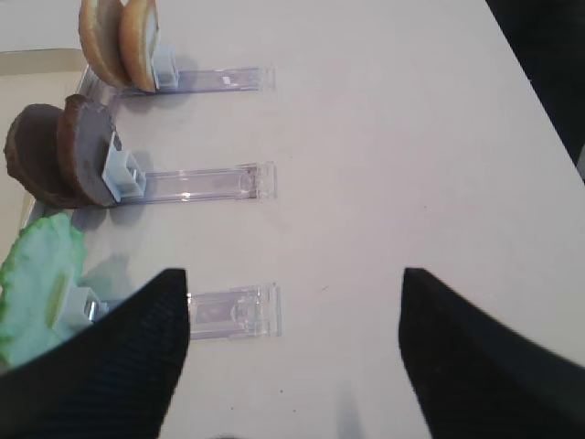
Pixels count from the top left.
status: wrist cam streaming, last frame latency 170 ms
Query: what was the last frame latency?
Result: 170 ms
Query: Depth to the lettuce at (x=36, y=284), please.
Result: roughly 27.5 centimetres
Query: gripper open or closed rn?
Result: The gripper looks open, with a wide gap between its two dark fingers.
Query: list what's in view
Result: Tan bun-like pieces, dark brown patty-like discs, a green lettuce-like piece, white clips, clear plastic strips, a pale table surface and two dark gripper fingers.
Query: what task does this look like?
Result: It looks like picking up toy burger ingredients, probably to assemble a burger.
